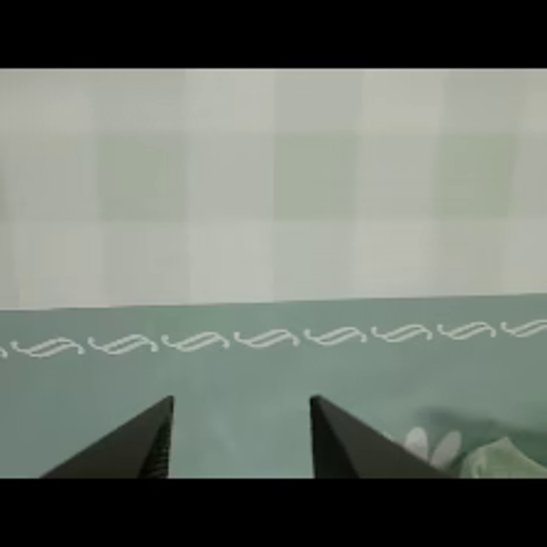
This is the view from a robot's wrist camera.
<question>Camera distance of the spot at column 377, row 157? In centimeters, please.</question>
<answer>Depth: 28.1 centimeters.</answer>
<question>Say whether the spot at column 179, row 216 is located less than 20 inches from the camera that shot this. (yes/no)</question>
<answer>yes</answer>
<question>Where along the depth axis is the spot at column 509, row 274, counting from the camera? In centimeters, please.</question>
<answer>31.0 centimeters or so.</answer>
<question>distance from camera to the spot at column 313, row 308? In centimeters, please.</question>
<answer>Estimated at 29.9 centimeters.</answer>
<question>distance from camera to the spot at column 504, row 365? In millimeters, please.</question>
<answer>It's 326 millimeters away.</answer>
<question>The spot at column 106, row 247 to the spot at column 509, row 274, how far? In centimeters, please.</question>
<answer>My estimate is 21.8 centimeters.</answer>
